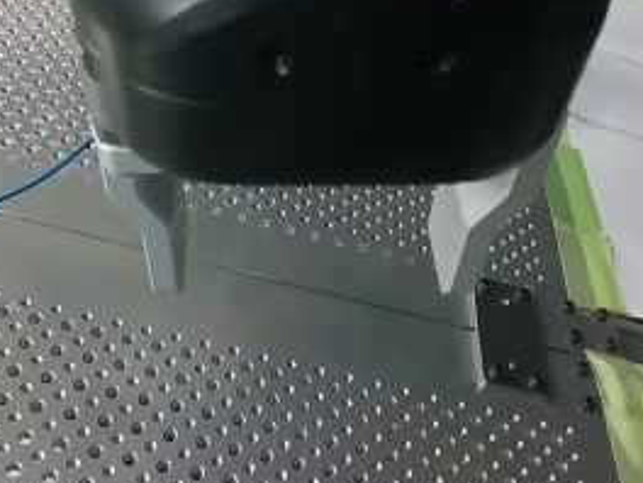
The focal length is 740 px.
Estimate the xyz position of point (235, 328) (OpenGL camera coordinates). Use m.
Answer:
(-0.059, -0.059, -0.502)

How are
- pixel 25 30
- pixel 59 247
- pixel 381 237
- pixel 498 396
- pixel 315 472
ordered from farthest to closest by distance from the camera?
pixel 25 30
pixel 381 237
pixel 498 396
pixel 59 247
pixel 315 472

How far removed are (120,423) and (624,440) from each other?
348mm

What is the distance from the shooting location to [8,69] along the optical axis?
23.81 inches

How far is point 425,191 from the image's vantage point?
2.163 ft

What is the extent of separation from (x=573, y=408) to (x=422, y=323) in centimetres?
12.0

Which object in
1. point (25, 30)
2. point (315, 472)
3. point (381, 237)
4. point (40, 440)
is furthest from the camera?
point (25, 30)

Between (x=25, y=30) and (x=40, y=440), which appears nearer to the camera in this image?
(x=40, y=440)

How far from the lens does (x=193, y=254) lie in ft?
1.748

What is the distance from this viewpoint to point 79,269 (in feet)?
1.619

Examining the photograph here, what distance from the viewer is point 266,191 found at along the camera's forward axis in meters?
0.601

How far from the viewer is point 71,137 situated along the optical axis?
574 mm

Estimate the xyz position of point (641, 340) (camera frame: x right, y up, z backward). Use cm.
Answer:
(25.7, -8.0, -62.5)

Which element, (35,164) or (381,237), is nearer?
(35,164)

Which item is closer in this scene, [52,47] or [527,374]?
[527,374]

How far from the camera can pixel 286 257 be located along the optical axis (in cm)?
56.0

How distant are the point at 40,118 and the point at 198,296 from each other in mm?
207

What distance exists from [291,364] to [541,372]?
7.51 inches

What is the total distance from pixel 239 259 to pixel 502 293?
0.689 ft

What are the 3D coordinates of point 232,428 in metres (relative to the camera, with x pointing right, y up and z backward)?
(-0.055, -0.115, -0.451)

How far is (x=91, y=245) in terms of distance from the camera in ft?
1.673

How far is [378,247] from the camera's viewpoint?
1.957 feet

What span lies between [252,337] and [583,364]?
0.840 ft
